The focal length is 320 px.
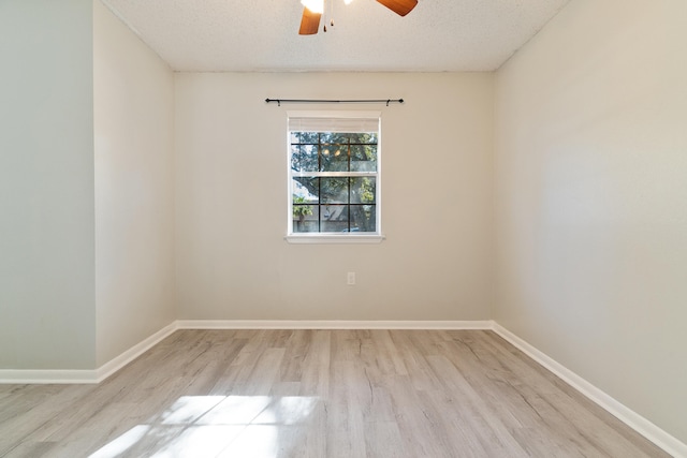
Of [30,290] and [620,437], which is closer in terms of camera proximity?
[620,437]

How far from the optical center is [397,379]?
2223 mm

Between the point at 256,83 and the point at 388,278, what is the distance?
2.36 m

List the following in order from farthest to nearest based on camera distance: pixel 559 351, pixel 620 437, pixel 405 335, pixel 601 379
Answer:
pixel 405 335 > pixel 559 351 > pixel 601 379 > pixel 620 437

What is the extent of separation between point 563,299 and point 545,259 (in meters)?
0.33

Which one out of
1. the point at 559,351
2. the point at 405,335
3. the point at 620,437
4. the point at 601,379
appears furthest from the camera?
the point at 405,335

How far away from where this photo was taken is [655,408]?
160 cm

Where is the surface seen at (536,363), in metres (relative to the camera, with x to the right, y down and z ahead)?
(1.48, 1.03, 2.48)

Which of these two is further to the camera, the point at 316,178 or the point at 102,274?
the point at 316,178

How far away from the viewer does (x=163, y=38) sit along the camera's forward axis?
265 centimetres

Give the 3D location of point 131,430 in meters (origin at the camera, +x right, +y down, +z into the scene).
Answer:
(-1.10, 1.05, 1.68)

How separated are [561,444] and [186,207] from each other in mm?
3379

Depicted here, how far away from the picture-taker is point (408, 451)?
1.52 metres

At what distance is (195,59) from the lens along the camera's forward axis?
299cm

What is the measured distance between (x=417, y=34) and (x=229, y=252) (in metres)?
2.58

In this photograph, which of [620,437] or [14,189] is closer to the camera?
[620,437]

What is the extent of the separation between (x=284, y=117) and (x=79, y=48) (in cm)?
159

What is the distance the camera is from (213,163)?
10.6 feet

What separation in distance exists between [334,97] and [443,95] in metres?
1.10

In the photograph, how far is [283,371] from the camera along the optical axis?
234cm

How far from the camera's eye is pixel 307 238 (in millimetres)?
3254

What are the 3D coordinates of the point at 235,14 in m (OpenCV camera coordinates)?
(-0.78, -1.55, 2.33)

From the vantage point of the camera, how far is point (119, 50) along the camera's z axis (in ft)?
7.93
